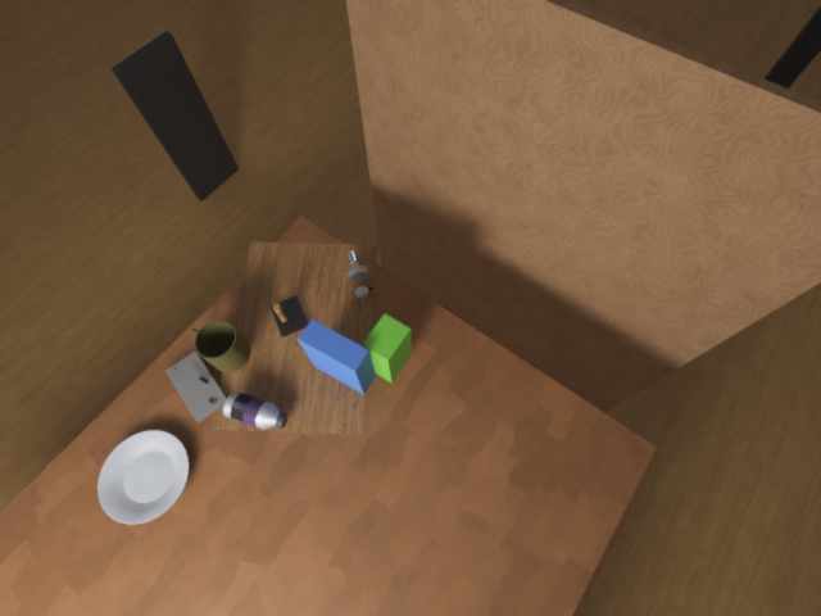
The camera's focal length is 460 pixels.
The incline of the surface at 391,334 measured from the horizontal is 0°.
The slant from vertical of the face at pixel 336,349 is 90°.
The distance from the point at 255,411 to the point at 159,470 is 9 inches.
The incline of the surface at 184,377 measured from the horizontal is 0°.
